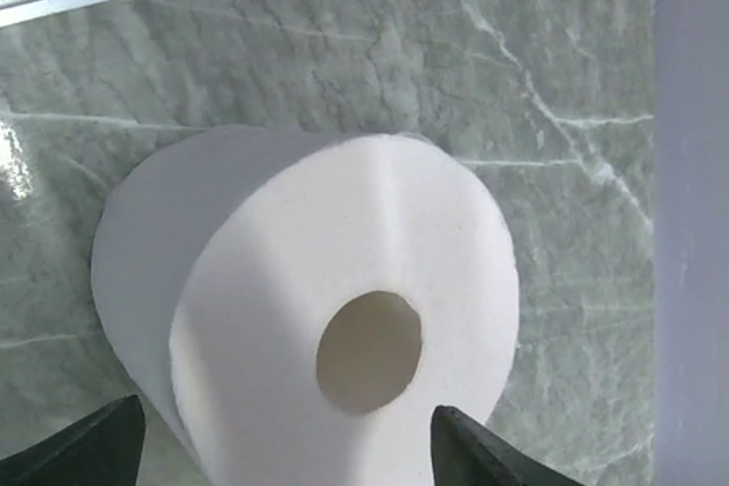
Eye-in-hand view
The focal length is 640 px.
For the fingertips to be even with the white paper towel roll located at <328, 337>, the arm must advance 3 cm.
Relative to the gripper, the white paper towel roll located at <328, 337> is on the right.
